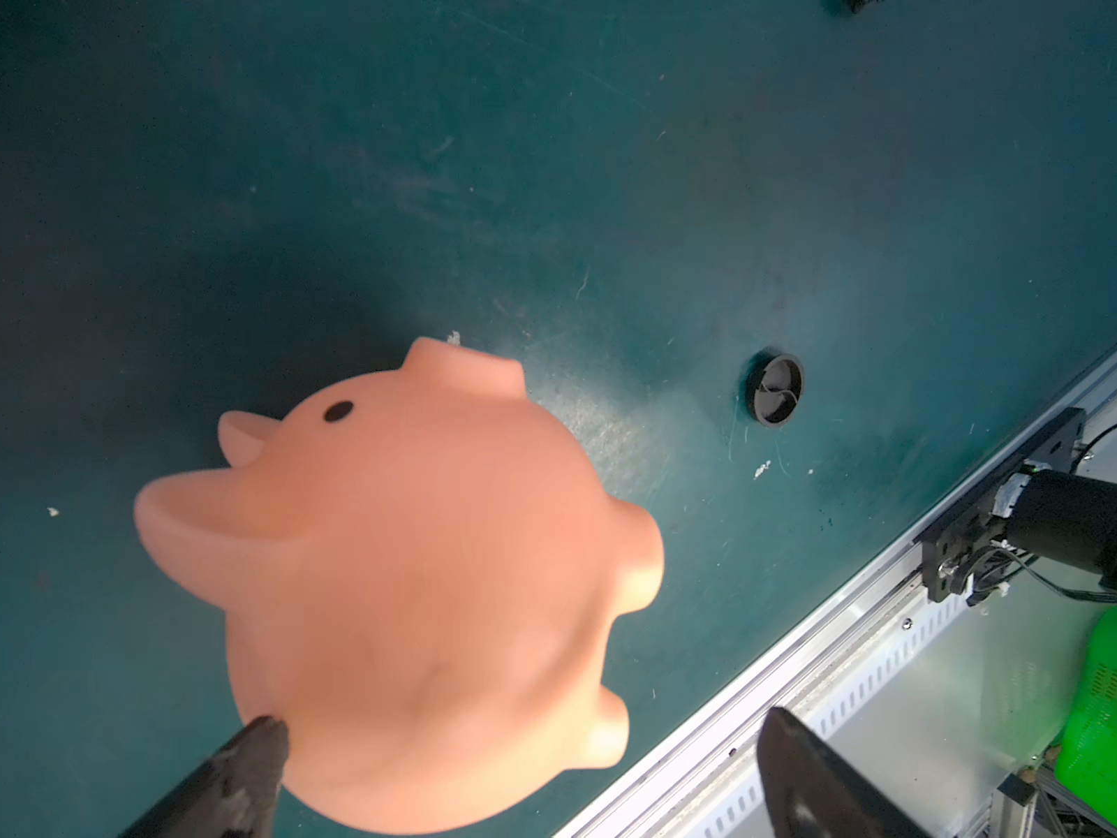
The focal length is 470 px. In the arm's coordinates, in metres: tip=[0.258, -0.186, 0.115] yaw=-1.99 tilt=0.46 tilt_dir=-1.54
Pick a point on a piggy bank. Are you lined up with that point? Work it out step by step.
Piggy bank: pixel (412, 548)
Spot straight below the gripper: (521, 701)
Error right in the picture ~ -0.017 m
Error up in the picture ~ 0.029 m
Picture right, in the arm's axes = (cos(yaw), sin(yaw)) = (cos(-1.99), sin(-1.99)) = (-0.407, -0.913)
Picture up, in the arm's axes = (-sin(yaw), cos(yaw)) = (0.913, -0.407)
Move = error right * picture right + error up * picture up = -0.017 * (-0.407, -0.913) + 0.029 * (0.913, -0.407) = (0.033, 0.004) m
Target = tip + move = (0.258, -0.186) + (0.033, 0.004) = (0.291, -0.182) m
Distance to move = sqrt(0.033**2 + 0.004**2) = 0.033 m
Lined up (within 0.02 m)? 0.033 >= 0.02, so no
